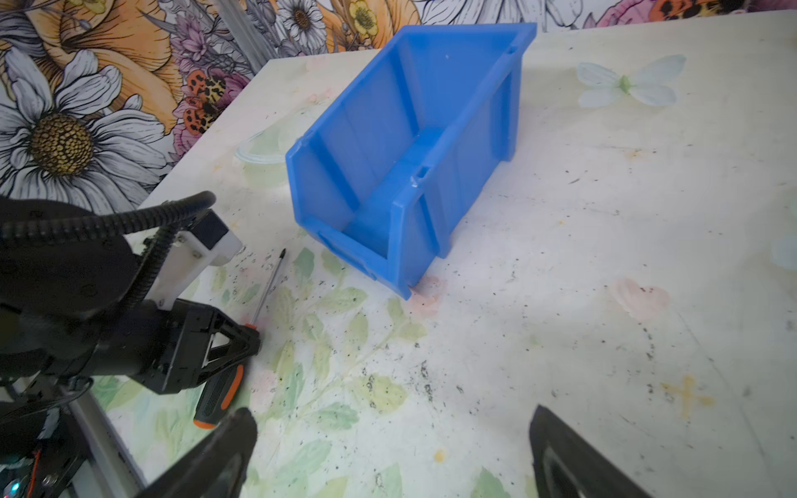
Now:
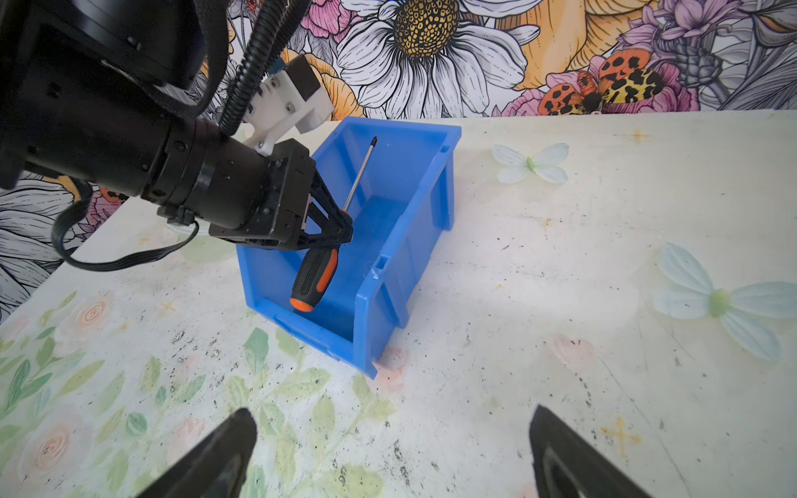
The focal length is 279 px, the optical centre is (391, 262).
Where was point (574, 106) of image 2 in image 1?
[706, 6]
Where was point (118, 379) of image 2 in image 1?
[195, 279]
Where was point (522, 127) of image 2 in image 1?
[623, 38]
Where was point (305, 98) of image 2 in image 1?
moved
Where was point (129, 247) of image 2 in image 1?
[205, 174]
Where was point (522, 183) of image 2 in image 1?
[610, 107]
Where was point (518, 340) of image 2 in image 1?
[572, 281]
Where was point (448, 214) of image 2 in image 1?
[509, 139]
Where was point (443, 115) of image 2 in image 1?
hidden
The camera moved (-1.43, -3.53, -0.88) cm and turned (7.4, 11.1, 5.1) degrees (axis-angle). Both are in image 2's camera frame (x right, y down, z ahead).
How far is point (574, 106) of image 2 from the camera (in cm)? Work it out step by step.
In image 1: (706, 6)
Lens distortion: small, but non-square pixels can throw off triangulation
Estimated depth ≈ 44.8 cm
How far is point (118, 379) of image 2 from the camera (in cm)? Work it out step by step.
In image 1: (195, 279)
Lens distortion: small, but non-square pixels can throw off triangulation
Estimated depth ≈ 35.1 cm
